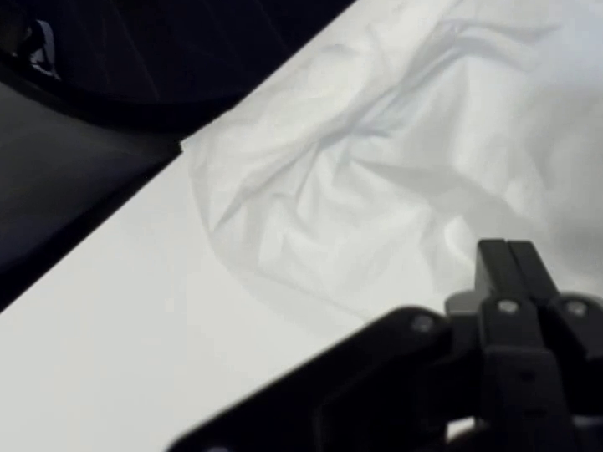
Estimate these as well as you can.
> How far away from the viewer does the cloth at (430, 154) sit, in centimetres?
That's 21.7cm.
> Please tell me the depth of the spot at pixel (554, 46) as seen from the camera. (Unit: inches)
The depth is 7.7in.
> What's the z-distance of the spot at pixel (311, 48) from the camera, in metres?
About 0.249m from the camera.
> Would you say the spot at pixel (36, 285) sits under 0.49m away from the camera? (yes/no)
Yes
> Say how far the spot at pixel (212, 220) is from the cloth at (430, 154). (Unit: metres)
I'd say 0.103m.
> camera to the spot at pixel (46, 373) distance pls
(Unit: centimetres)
That's 32.3cm.
